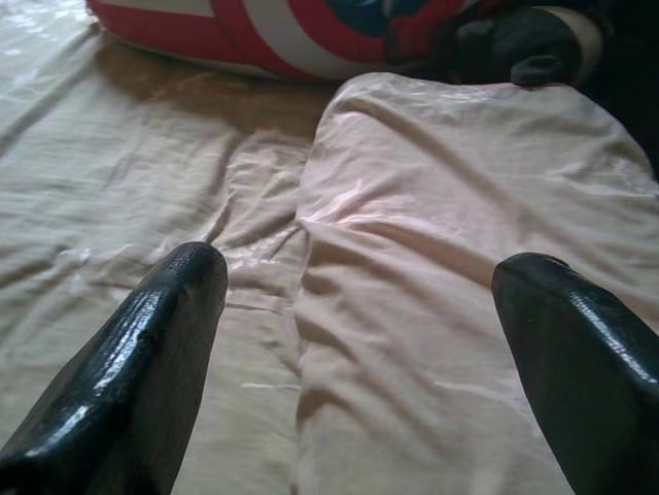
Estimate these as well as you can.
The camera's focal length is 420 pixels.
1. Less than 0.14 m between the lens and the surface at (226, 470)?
No
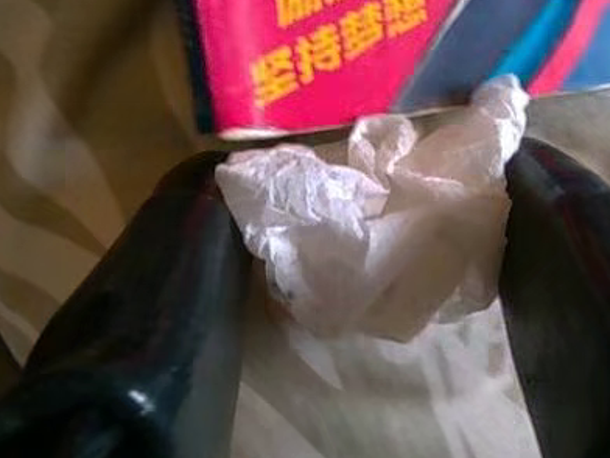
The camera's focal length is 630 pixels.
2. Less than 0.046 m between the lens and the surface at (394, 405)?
No
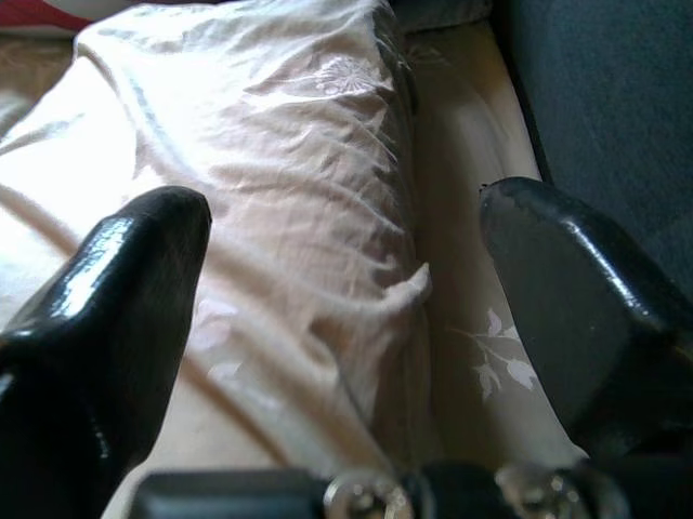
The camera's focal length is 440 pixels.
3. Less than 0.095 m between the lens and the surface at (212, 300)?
No
